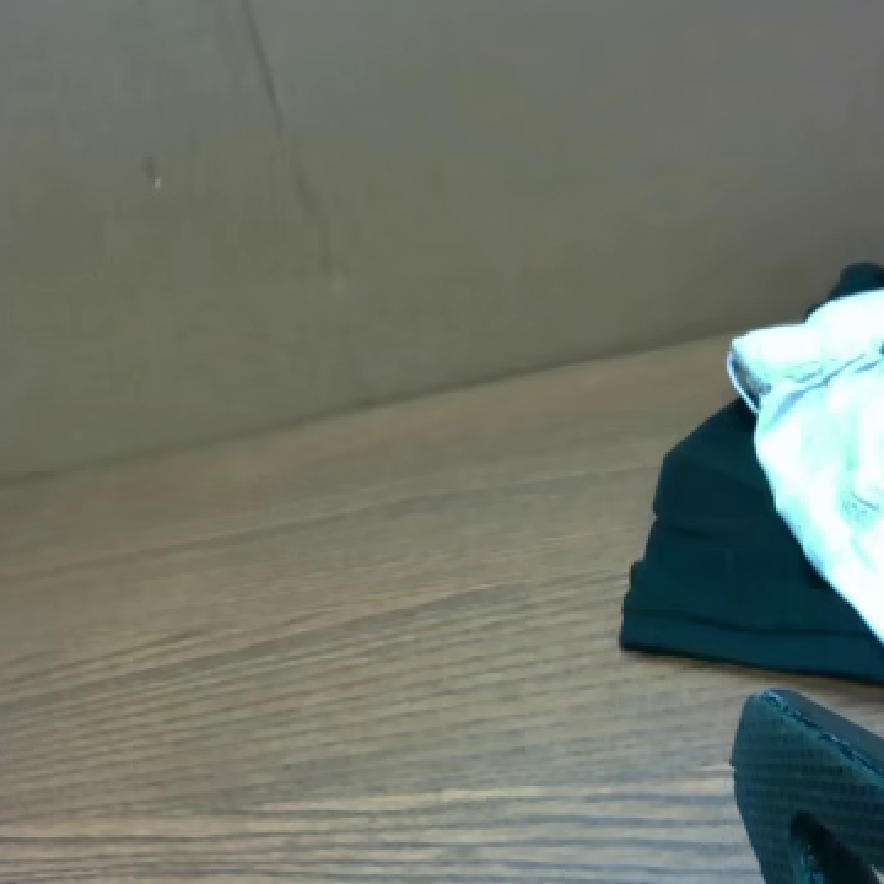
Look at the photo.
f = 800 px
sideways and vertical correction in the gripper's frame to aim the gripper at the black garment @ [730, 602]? Right 155mm, then down 132mm.
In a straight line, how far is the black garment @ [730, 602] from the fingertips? Roughly 290mm.
